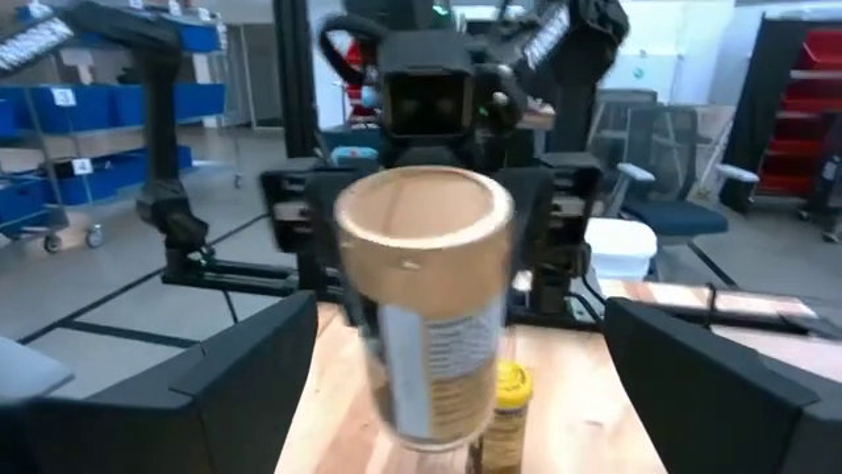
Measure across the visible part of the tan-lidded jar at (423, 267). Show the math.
Actual span ≈ 11.5 cm
Edge pixels: (423, 166), (423, 450)
Span in the image = 450 − 166 = 284 px
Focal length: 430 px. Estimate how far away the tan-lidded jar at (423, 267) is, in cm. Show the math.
Distance from the camera = focal length × actual span / span in the image = 430 × 11.5 / 284 = 17.4 cm
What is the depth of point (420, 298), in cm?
13.4
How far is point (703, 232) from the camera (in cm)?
235.2
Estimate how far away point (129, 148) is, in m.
3.571
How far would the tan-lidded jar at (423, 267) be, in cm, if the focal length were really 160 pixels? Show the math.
Distance from the camera = focal length × actual span / span in the image = 160 × 11.5 / 284 = 6.5 cm
